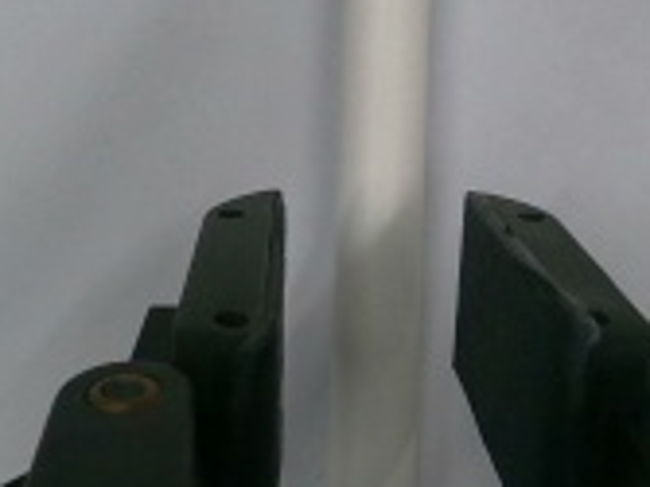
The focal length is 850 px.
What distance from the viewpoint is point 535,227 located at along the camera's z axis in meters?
0.095

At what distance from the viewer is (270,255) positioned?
0.298 feet

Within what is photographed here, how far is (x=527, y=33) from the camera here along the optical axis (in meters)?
0.130

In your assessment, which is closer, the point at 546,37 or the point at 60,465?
the point at 60,465

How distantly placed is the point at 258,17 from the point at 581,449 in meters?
0.085

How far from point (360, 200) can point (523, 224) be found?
0.117ft

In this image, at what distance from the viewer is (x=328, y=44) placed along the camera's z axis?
0.132 metres

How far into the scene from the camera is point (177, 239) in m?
0.132

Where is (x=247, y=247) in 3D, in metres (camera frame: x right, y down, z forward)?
(-0.008, 0.000, 0.092)

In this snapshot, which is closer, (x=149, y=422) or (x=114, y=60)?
(x=149, y=422)

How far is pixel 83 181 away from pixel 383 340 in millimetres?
53

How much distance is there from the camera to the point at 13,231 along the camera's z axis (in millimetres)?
133

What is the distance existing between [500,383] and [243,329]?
0.030 metres

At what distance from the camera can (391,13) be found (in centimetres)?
13.0

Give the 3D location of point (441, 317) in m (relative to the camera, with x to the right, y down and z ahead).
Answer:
(0.018, 0.011, 0.128)

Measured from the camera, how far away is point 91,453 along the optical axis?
0.216 ft

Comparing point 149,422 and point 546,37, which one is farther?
point 546,37

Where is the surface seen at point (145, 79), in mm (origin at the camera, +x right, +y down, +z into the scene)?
(-28, -26, 134)

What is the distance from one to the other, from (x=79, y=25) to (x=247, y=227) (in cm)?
5.9

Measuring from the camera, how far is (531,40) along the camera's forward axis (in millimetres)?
130
